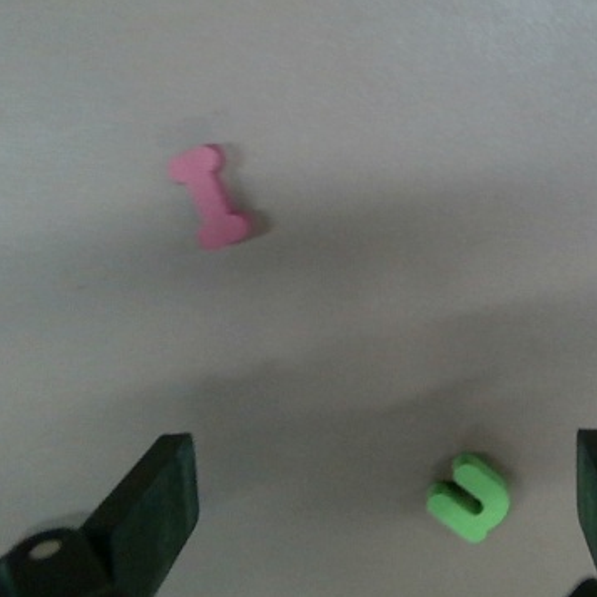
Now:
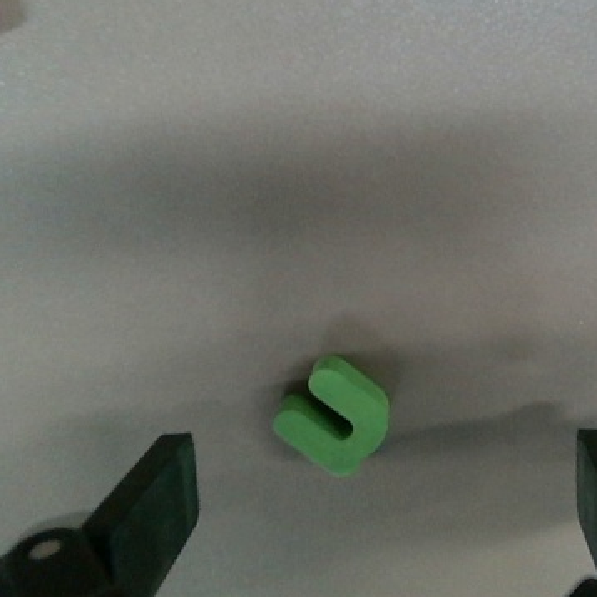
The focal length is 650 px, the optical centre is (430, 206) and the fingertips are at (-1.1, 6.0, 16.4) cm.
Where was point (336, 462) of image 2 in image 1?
[472, 531]
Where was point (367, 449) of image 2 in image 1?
[493, 521]
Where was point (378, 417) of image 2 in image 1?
[501, 498]
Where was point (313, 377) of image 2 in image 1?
[457, 470]
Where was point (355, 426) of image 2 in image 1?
[485, 505]
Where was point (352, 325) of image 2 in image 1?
[481, 432]
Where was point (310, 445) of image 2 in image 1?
[452, 519]
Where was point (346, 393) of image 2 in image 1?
[479, 481]
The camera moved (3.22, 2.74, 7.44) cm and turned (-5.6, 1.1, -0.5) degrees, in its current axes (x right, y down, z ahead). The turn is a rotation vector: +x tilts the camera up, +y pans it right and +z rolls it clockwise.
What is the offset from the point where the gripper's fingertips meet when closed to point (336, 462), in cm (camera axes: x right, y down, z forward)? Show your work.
Same point in image 1: (472, 531)
Lens distortion: small
With the camera's turn undone = (472, 531) rotated by (5.6, -1.1, 0.5) degrees = (456, 455)
Shift in x = 456 - 336 = 120 px
Pixels from centre = 456 - 430 = 26 px
Depth = (focal length × move right - pixels from centre × move ahead) / shift = (650 × 3.22 - 26 × 7.44) / 120 = (2093 - 193.44) / 120 = 1899.56 / 120 = 15.8 cm
Right of the camera = (x - centre x) × depth / focal length = (336 - 430) × 15.8 / 650 = -2.3 cm
Down from the camera = (y - centre y) × depth / focal length = (462 - 206) × 15.8 / 650 = 6.2 cm
Offset = (right, down, depth) - fingertips = (-2.3, 6.2, 15.8) - (-1.1, 6.0, 16.4) = (-1.2, 0.2, -0.6) cm
Is that point where the fingertips would close? yes
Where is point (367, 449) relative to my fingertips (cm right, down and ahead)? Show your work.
Same point in image 1: (493, 521)
Lens distortion: small
With the camera's turn undone = (493, 521) rotated by (5.6, -1.1, 0.5) degrees = (476, 446)
Shift in x = 476 - 367 = 109 px
Pixels from centre = 476 - 430 = 46 px
Depth = (focal length × move right - pixels from centre × move ahead) / shift = (650 × 3.22 - 46 × 7.44) / 109 = (2093 - 342.24) / 109 = 1750.76 / 109 = 16.1 cm
Right of the camera = (x - centre x) × depth / focal length = (367 - 430) × 16.1 / 650 = -1.6 cm
Down from the camera = (y - centre y) × depth / focal length = (449 - 206) × 16.1 / 650 = 6.0 cm
Offset = (right, down, depth) - fingertips = (-1.6, 6.0, 16.1) - (-1.1, 6.0, 16.4) = (-0.5, 0.0, -0.3) cm
Is that point where the fingertips would close? yes
